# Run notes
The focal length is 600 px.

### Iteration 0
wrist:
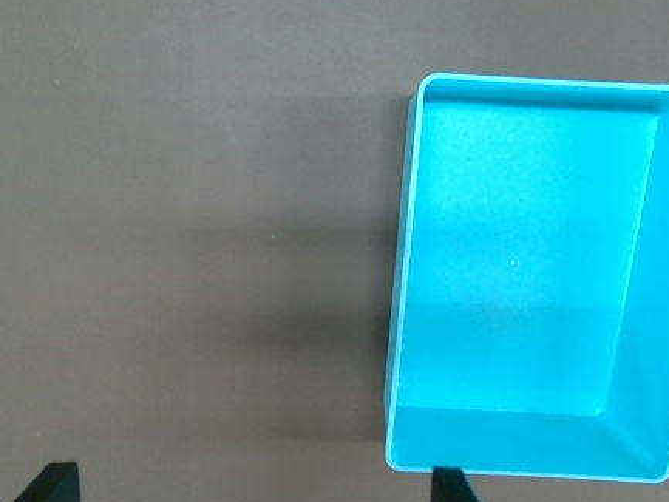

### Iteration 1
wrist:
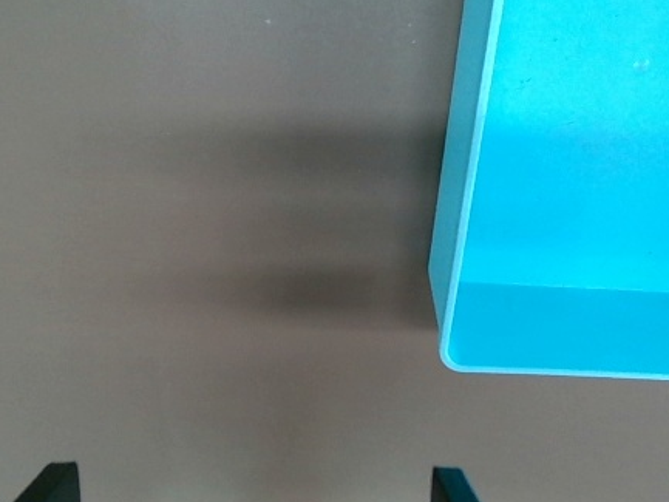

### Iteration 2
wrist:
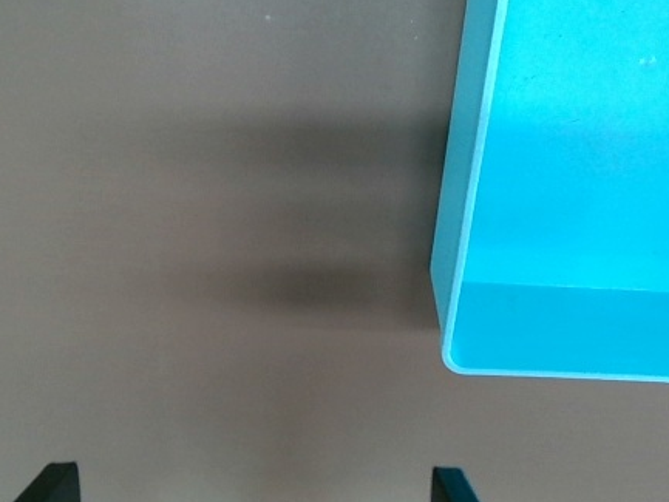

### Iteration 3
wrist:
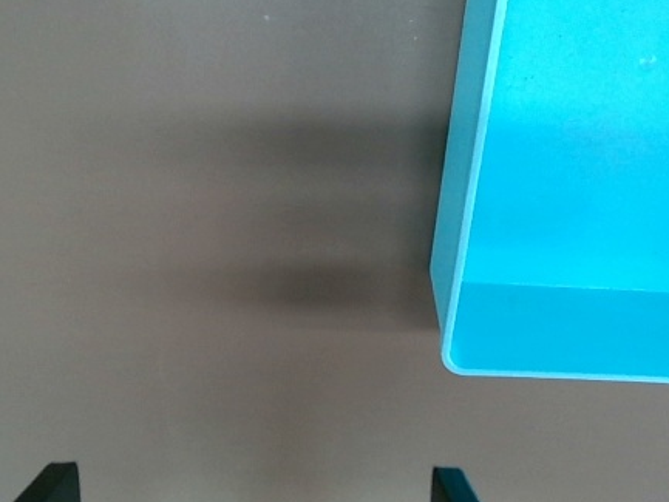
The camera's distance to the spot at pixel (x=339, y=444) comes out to 19 in.
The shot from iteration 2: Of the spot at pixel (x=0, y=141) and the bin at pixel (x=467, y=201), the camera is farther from the spot at pixel (x=0, y=141).
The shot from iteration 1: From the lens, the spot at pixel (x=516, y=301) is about 16 in away.
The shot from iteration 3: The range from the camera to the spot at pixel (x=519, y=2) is 14 in.
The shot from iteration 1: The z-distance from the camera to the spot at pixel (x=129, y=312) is 17 in.
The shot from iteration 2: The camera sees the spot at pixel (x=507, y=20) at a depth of 14 in.
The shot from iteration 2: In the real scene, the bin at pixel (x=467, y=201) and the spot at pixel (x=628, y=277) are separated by 7 in, point to point.
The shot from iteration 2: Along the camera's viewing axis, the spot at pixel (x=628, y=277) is 17 in out.
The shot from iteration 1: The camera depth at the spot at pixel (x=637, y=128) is 15 in.
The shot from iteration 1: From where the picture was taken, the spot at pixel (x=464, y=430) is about 19 in away.
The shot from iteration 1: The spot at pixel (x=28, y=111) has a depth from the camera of 15 in.
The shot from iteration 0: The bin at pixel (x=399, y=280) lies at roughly 19 in from the camera.
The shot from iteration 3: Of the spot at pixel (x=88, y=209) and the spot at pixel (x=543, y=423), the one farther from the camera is the spot at pixel (x=543, y=423).
